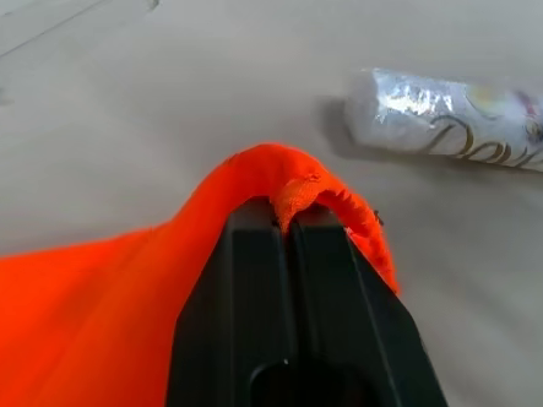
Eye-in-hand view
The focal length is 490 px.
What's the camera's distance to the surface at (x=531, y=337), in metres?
0.209 metres
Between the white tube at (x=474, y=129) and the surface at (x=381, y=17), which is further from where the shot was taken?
the surface at (x=381, y=17)
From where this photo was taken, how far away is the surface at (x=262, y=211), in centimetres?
8.3 centimetres
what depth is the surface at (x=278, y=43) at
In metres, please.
0.281 metres
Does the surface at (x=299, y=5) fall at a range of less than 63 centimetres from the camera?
yes
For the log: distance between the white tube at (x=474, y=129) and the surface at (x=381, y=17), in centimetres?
11.6 centimetres
